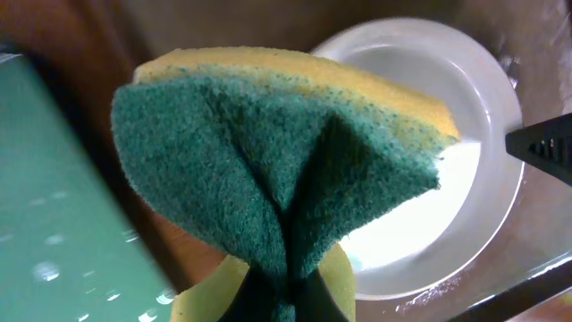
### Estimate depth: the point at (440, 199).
That's 22.0 cm.

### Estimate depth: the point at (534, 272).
That's 25.0 cm.

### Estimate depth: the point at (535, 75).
That's 21.4 cm.

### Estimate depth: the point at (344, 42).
That's 18.9 cm.

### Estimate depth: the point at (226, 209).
That's 6.7 cm.

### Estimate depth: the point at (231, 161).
That's 6.5 cm.

